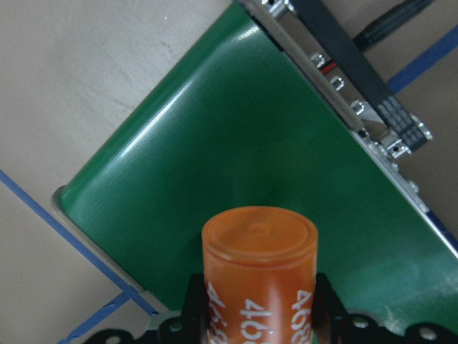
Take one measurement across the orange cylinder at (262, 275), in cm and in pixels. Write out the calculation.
True size ≈ 4.3 cm
Endpoints: (205, 275), (315, 275)
Size in pixels = 315 - 205 = 110 px
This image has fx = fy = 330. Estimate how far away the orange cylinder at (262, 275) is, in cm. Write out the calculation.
Depth = focal length × true size / size in pixels = 330 × 4.3 / 110 = 12.9 cm
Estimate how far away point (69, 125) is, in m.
0.254
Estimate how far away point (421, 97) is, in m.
0.207
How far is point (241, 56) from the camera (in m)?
0.147
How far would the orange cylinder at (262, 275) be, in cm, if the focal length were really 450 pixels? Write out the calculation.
Depth = focal length × true size / size in pixels = 450 × 4.3 / 110 = 17.6 cm
